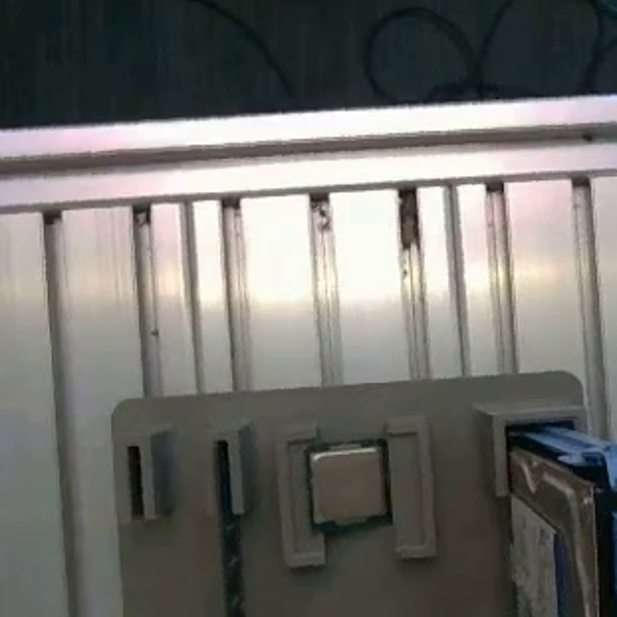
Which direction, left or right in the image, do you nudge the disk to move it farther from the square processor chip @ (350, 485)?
right
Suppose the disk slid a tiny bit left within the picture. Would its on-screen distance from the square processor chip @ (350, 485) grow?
no
